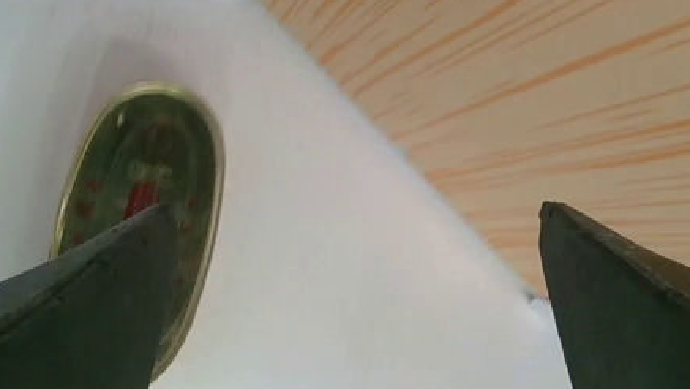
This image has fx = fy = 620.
Prompt: Horizontal alignment with the oval tin at (152, 149) requires moving which way, left or right? Answer in a sentence.
Response: I'm going with left.

Prompt: Measured only along the gripper's pointing direction, how far away from the fingertips is the oval tin at (152, 149) (inches)? Tell me briefly.
Response: Approx. 4.2 inches.

